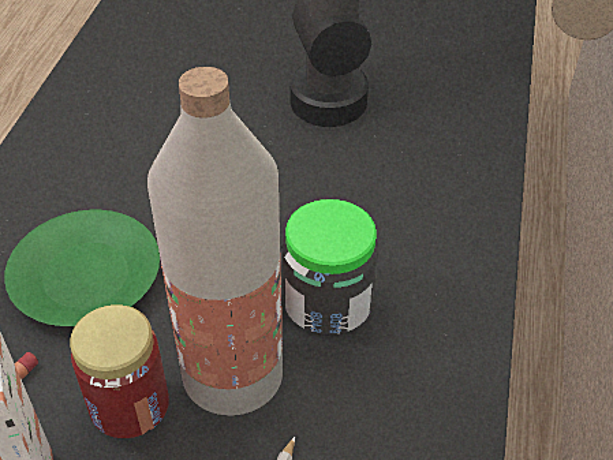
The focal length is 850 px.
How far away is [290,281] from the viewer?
0.735 metres

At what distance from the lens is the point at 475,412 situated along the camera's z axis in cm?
71.4

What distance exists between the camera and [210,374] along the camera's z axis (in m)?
0.667

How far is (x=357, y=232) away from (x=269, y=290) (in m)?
0.128

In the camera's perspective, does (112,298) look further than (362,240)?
Yes

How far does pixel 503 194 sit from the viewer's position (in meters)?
0.892

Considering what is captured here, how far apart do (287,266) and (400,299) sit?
12.9cm

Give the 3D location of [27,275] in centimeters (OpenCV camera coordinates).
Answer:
(-26.4, 4.3, 79.8)

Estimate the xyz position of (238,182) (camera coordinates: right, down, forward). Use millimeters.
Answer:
(-43, -30, 536)

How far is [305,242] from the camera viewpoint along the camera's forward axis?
71.0 cm

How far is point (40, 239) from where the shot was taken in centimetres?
82.5

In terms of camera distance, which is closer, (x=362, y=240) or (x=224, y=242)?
(x=224, y=242)

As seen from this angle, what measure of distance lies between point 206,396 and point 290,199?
0.262 m

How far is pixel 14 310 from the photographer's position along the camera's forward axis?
2.566 ft

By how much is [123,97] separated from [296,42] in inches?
9.14

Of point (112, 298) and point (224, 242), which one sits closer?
point (224, 242)

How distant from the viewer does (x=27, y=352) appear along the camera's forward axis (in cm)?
73.3
